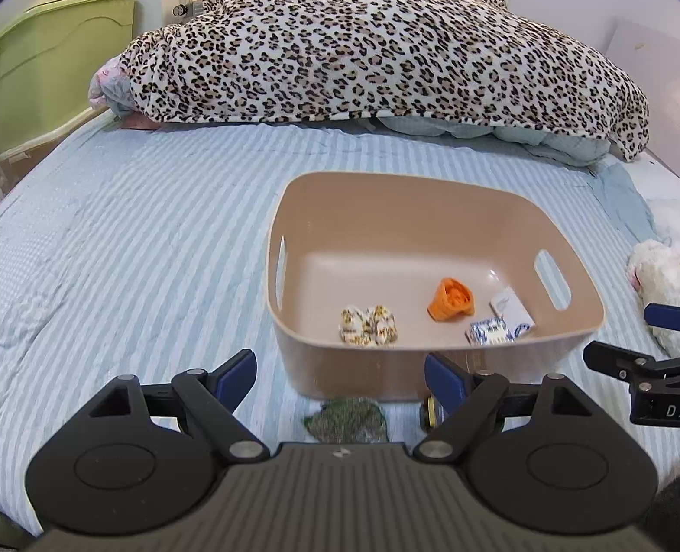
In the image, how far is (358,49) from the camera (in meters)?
0.524

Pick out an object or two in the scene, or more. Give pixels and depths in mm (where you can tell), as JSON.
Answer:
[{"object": "floral scrunchie", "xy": [368, 325], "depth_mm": 303}, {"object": "white plush toy", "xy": [658, 277]}, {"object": "tan plastic bin", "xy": [428, 203], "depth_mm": 340}, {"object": "leopard-print blanket", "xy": [385, 60], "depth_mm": 535}, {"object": "blue-white packet", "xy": [489, 332], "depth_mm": 304}, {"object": "white box", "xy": [513, 309], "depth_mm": 334}]

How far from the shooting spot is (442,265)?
388 millimetres

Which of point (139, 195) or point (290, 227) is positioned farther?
point (139, 195)

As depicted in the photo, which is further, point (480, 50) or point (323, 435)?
point (480, 50)

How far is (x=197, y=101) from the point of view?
602 mm

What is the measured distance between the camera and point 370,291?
1.170 ft

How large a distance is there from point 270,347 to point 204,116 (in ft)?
1.962

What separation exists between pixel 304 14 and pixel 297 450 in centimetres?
76.0

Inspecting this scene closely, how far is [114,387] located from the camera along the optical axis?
0.077 meters

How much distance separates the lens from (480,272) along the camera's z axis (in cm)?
39.0

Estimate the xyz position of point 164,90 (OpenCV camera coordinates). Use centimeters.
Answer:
(-40.0, -42.3, 56.8)

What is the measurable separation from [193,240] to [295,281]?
159 millimetres

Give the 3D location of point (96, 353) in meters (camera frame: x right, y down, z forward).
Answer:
(-0.260, 0.083, 0.266)

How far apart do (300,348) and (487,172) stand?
1.864 ft

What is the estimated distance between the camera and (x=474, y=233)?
36.5cm

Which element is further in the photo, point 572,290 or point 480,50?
point 480,50

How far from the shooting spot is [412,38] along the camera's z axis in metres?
0.503
